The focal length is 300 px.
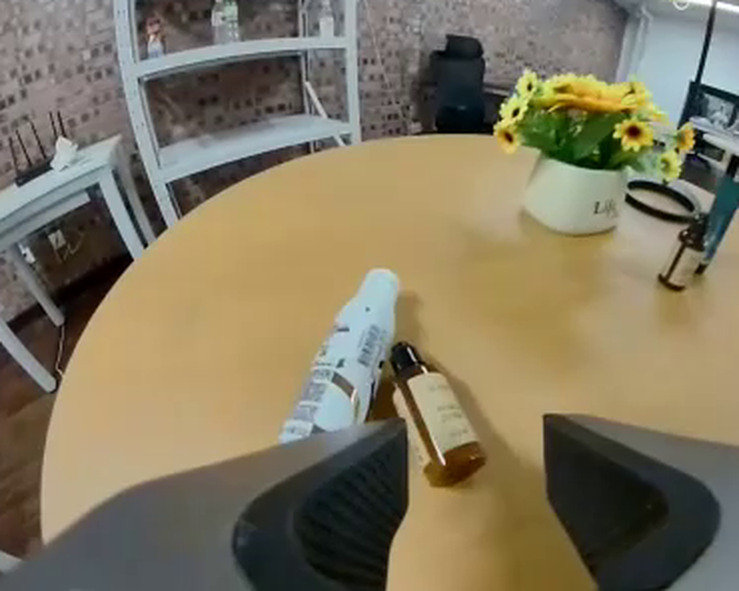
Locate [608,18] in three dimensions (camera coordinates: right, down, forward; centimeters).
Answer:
(328.1, -430.2, 248.0)

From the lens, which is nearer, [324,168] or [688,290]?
[688,290]

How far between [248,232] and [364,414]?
0.919ft

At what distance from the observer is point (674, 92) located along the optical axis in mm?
2482

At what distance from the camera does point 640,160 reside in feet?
0.625

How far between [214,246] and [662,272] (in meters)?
0.477

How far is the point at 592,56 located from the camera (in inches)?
110.01

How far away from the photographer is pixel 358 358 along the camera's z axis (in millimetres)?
163

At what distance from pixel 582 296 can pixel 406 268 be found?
0.520ft

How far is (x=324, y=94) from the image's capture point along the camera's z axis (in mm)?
1845

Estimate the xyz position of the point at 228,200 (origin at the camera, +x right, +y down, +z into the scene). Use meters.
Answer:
(-0.212, -0.133, 0.441)

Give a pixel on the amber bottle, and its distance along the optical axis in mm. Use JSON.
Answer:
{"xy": [436, 418], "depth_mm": 136}

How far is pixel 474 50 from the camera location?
175.5 cm

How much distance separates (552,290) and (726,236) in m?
0.366

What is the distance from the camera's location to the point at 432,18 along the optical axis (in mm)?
1785

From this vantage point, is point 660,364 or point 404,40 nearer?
point 660,364

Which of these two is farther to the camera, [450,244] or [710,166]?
[710,166]

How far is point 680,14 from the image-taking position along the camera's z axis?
5.670ft
